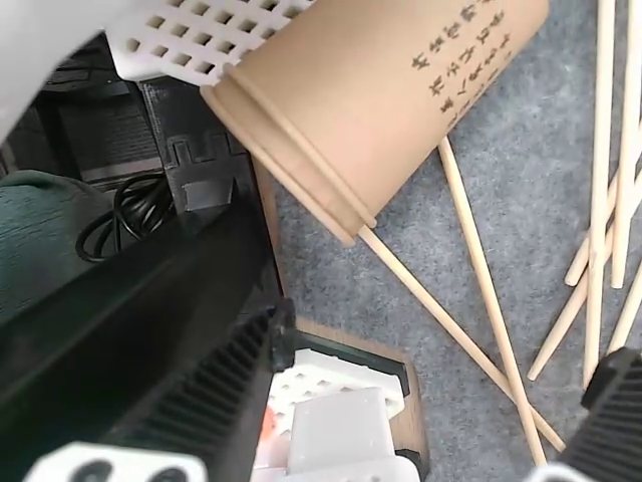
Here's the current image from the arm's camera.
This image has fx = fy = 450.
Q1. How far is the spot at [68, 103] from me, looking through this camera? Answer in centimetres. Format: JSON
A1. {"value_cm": 108.9}

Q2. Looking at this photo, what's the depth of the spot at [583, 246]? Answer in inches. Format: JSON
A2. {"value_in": 8.0}

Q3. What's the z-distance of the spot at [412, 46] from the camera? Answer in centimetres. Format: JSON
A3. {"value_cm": 13.9}

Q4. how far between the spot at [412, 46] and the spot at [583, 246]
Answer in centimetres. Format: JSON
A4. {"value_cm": 12.6}

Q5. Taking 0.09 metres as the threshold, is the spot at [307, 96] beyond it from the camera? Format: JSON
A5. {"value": true}

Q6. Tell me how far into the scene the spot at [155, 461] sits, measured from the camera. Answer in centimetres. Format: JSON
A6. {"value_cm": 7.2}

